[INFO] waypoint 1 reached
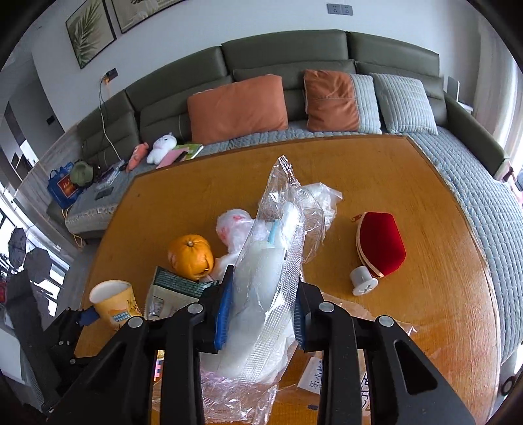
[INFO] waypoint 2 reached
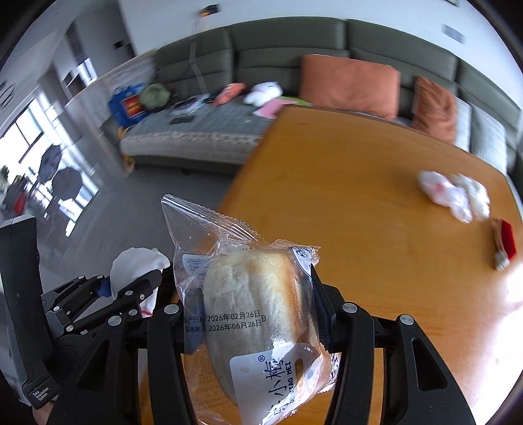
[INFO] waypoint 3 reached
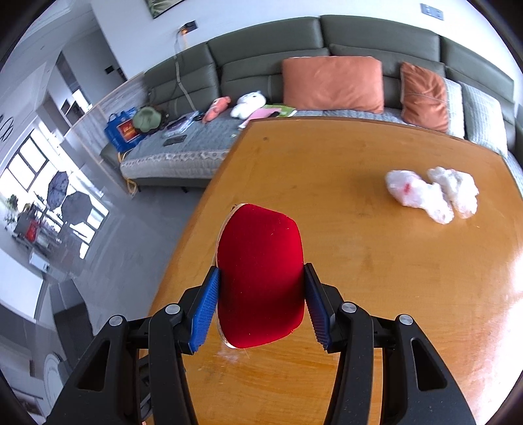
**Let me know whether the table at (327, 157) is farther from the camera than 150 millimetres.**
yes

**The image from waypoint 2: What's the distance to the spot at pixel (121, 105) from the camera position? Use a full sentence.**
The spot at pixel (121, 105) appears at a camera distance of 1104 millimetres.

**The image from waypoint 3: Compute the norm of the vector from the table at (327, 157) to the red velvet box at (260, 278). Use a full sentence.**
In the real scene, the table at (327, 157) and the red velvet box at (260, 278) are separated by 295 millimetres, point to point.

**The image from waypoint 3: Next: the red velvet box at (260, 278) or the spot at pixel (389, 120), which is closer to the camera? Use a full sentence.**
Comparing how far the red velvet box at (260, 278) and the spot at pixel (389, 120) are from the camera, the nearer is the red velvet box at (260, 278).

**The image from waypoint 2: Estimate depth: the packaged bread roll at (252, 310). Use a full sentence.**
The z-distance from the camera to the packaged bread roll at (252, 310) is 75 millimetres.

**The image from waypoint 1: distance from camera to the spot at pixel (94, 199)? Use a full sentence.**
The range from the camera to the spot at pixel (94, 199) is 1032 millimetres.

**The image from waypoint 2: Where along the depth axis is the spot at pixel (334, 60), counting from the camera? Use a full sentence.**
Looking through the camera, the spot at pixel (334, 60) is about 762 millimetres away.

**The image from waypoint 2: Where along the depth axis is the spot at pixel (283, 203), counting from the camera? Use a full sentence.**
Seen from the camera, the spot at pixel (283, 203) lies at a depth of 283 millimetres.

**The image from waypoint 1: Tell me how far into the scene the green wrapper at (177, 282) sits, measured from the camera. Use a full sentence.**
Relative to the camera, the green wrapper at (177, 282) sits at a depth of 228 millimetres.

